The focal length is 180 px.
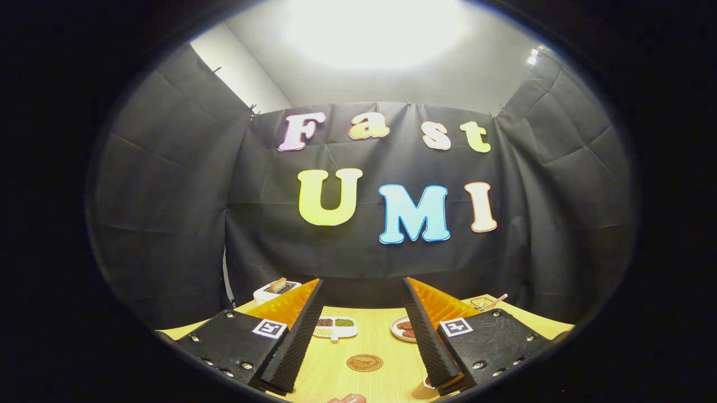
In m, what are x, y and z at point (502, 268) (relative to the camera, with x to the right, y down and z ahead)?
(0.767, 0.380, 0.756)

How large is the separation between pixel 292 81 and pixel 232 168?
2.016 metres

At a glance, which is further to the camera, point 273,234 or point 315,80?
point 315,80

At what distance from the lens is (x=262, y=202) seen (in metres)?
0.847

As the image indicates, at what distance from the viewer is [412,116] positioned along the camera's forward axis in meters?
1.025

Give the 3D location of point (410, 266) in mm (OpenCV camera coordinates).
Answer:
(212, 303, 781)

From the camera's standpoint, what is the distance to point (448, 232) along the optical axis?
81.9cm

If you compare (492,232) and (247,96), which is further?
(247,96)

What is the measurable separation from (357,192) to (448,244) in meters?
0.530

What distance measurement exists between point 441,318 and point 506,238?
103.2 cm

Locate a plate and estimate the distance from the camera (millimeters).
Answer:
[404, 328], 488 millimeters

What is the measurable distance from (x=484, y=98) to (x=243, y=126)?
2741 mm

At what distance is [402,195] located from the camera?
0.868 metres

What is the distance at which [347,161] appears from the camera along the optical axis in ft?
3.039

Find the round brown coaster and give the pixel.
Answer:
[363,362]

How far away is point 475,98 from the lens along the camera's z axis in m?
1.665

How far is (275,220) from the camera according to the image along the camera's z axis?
2.708 feet

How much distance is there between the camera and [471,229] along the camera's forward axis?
0.821 m

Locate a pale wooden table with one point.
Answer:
[336, 375]

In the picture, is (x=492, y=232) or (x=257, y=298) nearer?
(x=257, y=298)
